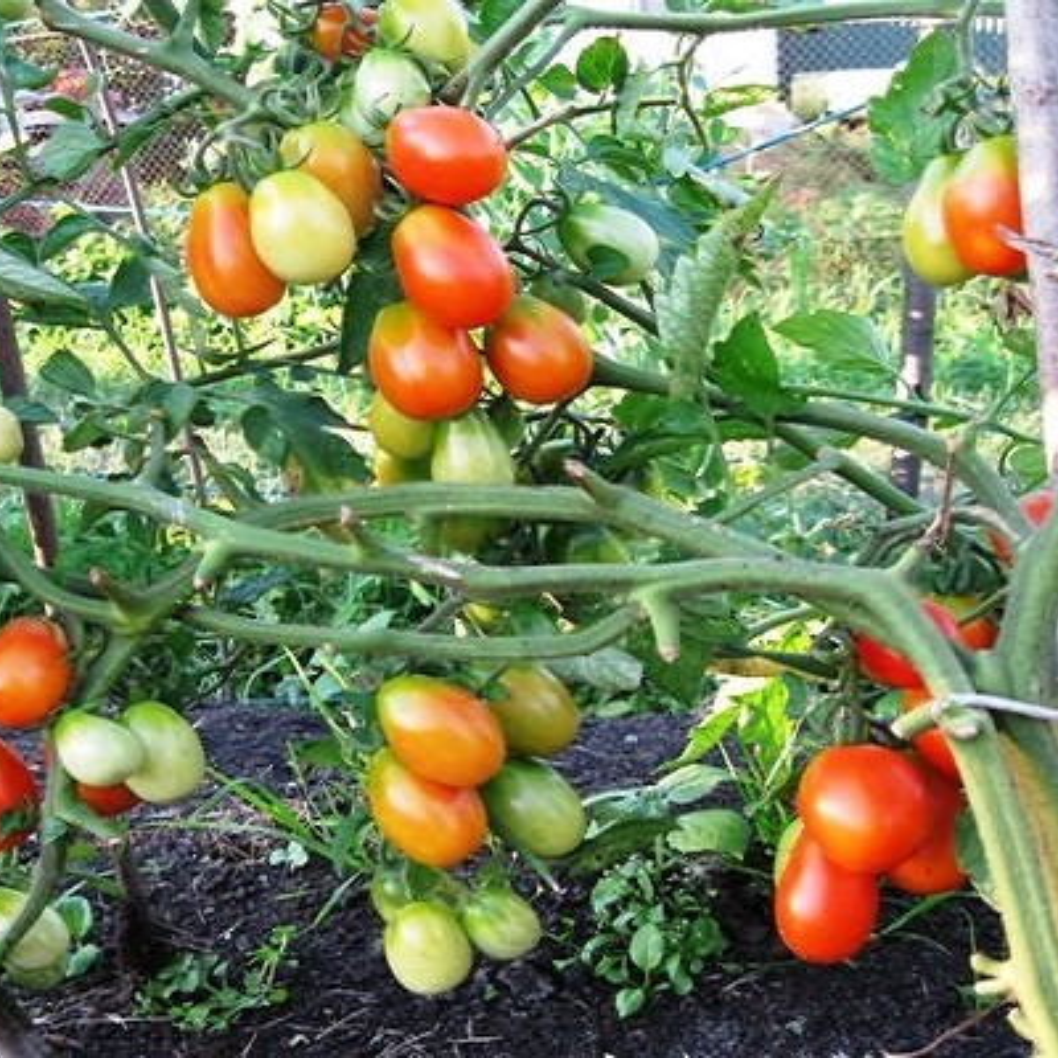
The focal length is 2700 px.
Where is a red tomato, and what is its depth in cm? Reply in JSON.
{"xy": [823, 905], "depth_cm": 125.4}
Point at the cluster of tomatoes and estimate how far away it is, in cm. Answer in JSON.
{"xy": [469, 802], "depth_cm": 129.5}
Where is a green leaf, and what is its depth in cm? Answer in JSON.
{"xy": [6, 271], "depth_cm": 134.3}
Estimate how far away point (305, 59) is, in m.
1.319
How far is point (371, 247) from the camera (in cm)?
131.6
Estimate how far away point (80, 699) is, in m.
1.334
